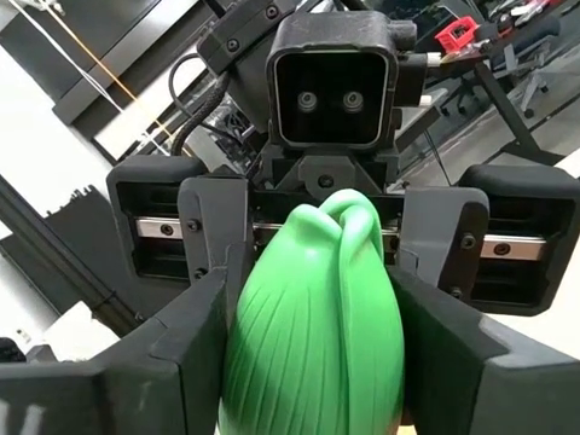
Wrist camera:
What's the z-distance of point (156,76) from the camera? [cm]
322.8
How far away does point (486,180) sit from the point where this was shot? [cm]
14.0
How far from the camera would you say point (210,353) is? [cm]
7.6
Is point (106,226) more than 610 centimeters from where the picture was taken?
no
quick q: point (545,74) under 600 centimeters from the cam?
yes
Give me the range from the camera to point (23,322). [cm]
258.0
